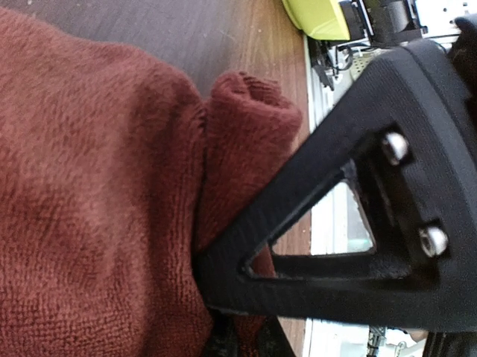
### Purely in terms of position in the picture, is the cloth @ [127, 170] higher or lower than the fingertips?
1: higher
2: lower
1

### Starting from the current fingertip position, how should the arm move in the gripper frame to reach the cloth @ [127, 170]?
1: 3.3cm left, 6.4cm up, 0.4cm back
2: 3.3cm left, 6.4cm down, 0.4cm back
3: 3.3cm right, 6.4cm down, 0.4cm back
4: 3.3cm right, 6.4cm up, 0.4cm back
1

